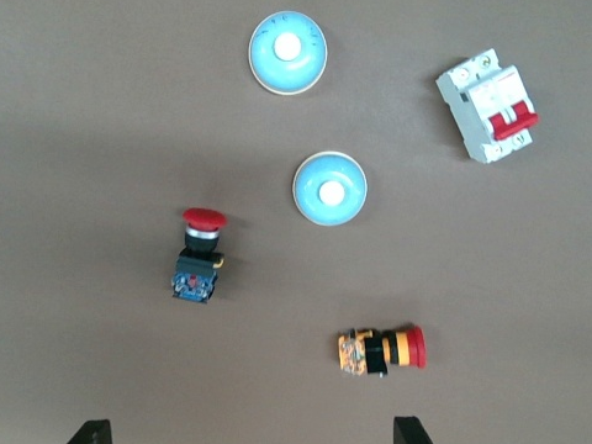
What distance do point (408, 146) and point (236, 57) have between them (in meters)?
0.164

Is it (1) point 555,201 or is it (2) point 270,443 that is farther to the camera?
(2) point 270,443

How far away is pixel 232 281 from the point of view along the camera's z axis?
442 mm

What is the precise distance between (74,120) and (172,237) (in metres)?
0.132

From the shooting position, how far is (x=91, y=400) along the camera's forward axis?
46.8 cm

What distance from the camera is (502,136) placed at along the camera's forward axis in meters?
0.344

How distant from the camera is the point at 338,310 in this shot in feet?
1.461

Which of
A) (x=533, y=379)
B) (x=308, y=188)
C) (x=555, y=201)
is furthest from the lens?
(x=533, y=379)

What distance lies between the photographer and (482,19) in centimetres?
39.7

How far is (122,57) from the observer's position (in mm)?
408

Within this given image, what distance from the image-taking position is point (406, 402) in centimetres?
46.1

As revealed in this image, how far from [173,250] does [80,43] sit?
19.3 cm

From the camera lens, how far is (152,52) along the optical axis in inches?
16.02

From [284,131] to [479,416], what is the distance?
334 mm

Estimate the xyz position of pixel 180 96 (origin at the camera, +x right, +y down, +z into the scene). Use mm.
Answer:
(-99, -107, 413)

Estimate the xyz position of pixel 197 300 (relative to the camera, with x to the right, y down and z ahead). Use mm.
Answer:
(-87, 70, 418)

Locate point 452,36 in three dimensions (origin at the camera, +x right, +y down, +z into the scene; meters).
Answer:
(0.127, -0.151, 0.400)

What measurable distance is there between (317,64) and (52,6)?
0.749ft

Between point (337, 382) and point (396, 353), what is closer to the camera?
point (396, 353)

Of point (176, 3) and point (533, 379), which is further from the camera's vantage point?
point (533, 379)

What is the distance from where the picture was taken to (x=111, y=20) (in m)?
0.403

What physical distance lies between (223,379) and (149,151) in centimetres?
22.8

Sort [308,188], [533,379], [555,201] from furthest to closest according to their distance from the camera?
[533,379]
[555,201]
[308,188]
